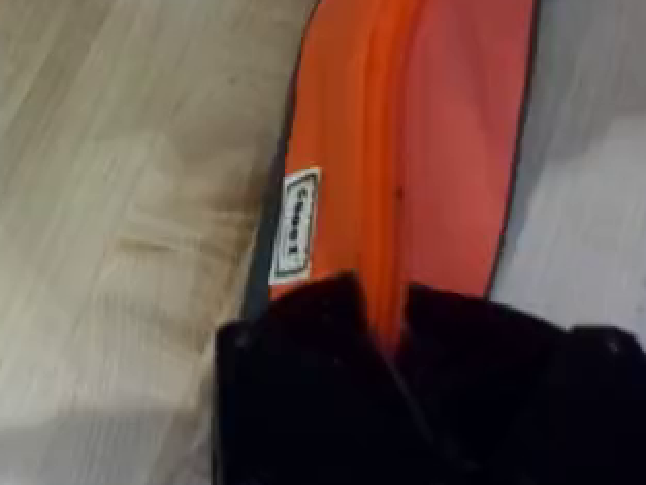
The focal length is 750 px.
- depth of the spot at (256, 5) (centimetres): 30.9
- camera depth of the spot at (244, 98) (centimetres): 29.6
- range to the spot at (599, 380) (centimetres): 13.7
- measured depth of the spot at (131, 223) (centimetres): 27.5
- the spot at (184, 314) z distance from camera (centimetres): 26.8
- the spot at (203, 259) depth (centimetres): 27.5
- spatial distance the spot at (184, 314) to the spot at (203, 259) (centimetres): 2.2
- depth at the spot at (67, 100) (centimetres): 28.6
